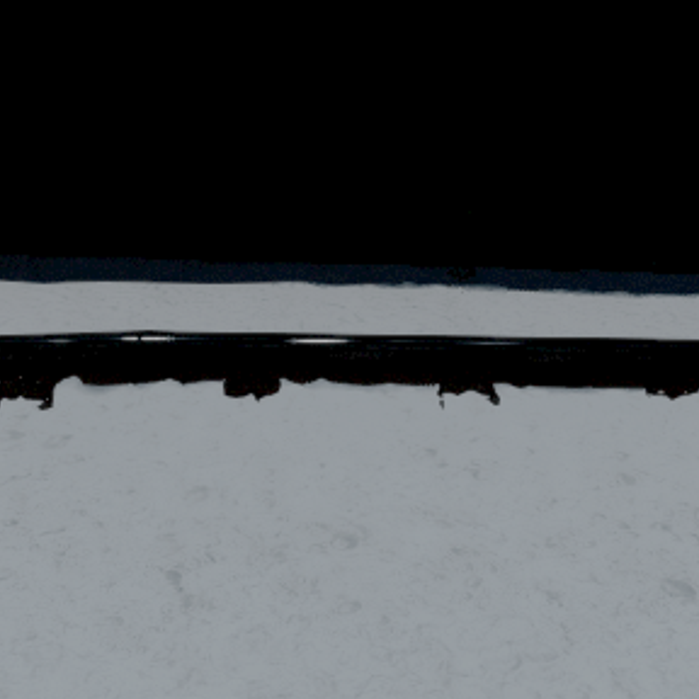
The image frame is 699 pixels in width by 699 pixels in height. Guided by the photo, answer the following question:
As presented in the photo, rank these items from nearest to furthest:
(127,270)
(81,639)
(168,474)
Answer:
(81,639)
(168,474)
(127,270)

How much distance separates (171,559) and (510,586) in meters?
0.97

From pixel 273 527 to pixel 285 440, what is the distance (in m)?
0.49

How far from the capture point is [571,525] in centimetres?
244

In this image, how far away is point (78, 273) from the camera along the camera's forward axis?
190 inches

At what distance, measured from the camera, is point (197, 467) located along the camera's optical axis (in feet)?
8.69

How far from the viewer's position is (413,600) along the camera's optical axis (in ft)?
6.98

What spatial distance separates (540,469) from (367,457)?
62cm

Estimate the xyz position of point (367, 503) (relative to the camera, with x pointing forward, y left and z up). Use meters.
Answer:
(2.53, -0.07, -0.51)

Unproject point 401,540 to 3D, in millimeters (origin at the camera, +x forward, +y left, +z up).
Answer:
(2353, -166, -591)

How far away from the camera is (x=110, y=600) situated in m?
2.09

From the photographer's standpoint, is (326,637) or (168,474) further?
(168,474)

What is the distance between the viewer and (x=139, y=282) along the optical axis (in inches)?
177

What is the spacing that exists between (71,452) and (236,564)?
0.85 m

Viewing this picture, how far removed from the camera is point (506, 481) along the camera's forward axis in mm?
2659

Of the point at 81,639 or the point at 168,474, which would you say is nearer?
the point at 81,639

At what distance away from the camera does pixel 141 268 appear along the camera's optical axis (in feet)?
16.1

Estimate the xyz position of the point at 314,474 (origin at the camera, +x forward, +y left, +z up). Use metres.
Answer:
(2.65, 0.11, -0.44)

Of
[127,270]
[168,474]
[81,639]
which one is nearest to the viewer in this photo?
[81,639]

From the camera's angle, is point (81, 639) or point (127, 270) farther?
point (127, 270)

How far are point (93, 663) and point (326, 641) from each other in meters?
0.56

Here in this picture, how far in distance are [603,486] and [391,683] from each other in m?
1.15

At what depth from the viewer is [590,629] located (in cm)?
202
